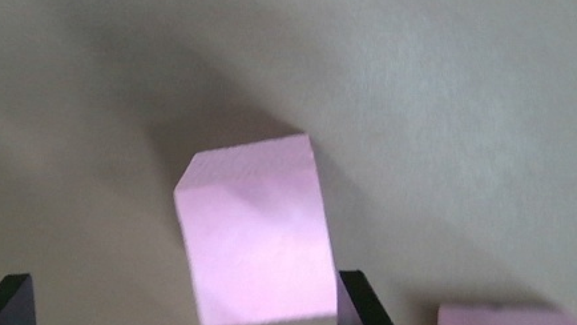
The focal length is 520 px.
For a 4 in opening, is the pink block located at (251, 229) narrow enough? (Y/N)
Y.

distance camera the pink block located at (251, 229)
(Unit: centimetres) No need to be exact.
21 cm.

